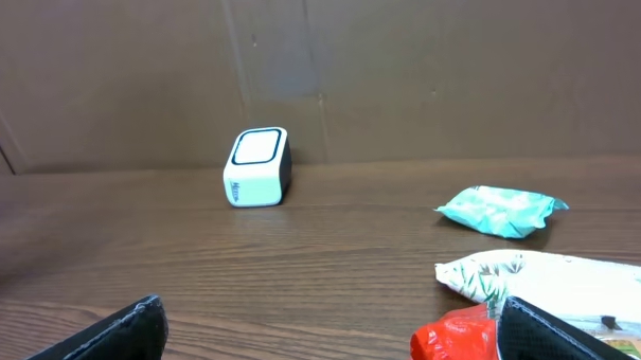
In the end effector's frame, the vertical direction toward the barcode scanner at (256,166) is down.
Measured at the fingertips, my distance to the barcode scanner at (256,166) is 0.440m.
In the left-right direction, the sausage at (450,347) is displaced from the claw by 0.075m right.
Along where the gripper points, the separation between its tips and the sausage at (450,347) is 0.082m.
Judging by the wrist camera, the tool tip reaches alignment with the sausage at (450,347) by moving down.
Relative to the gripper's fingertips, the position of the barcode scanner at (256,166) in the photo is higher.
